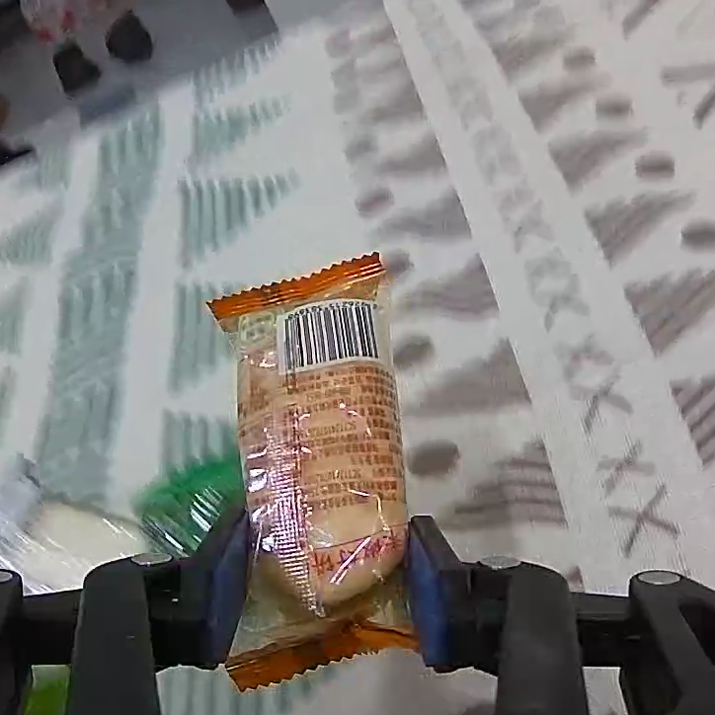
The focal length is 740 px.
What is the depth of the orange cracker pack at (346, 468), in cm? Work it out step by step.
Real size ≈ 3.1 cm
Endpoints: (244, 474), (403, 466)
Size in pixels = √((403 − 244)² + (474 − 466)²) = 159 px
Depth = focal length × real size ÷ size in pixels = 740 × 3.1 ÷ 159 = 14.4 cm
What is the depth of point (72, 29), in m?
2.220
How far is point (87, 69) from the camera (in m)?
1.839
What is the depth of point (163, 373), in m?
0.324
